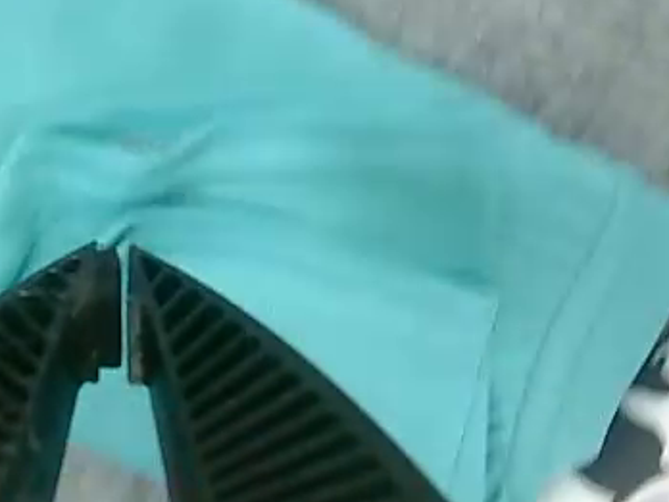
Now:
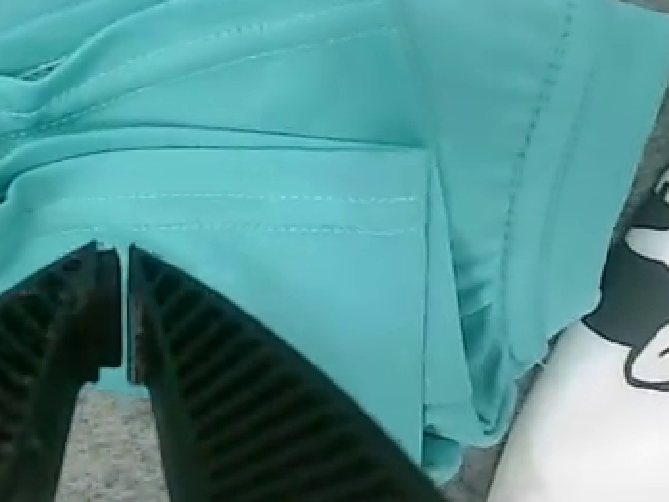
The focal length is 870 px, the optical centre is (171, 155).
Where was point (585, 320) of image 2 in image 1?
[584, 467]
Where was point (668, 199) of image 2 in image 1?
[666, 368]
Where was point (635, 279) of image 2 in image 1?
[629, 436]
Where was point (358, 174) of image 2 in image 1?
[403, 311]
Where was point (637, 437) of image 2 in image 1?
out of view
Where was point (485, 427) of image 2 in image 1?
out of view
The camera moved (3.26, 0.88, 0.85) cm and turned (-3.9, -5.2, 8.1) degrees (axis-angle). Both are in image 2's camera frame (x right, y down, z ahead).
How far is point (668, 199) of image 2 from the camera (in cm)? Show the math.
Same point in image 1: (666, 368)
Lens distortion: small
Without the rotation = (666, 368) rotated by (3.9, 5.2, -8.1) degrees = (792, 237)
Disparity in x = 792 − 668 = 124 px
Pixels from centre = 792 − 171 = 621 px
Depth = (focal length × move right − pixels from centre × move ahead) ÷ disparity = (870 × 3.26 − 621 × 0.85) ÷ 124 = (2836.2 − 527.85) ÷ 124 = 2308.35 ÷ 124 = 18.6 cm
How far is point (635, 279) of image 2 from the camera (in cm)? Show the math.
Same point in image 1: (629, 436)
Lens distortion: small
Without the rotation = (629, 436) rotated by (3.9, 5.2, -8.1) degrees = (759, 311)
Disparity in x = 759 − 635 = 124 px
Pixels from centre = 759 − 171 = 588 px
Depth = (focal length × move right − pixels from centre × move ahead) ÷ disparity = (870 × 3.26 − 588 × 0.85) ÷ 124 = (2836.2 − 499.8) ÷ 124 = 2336.4 ÷ 124 = 18.8 cm
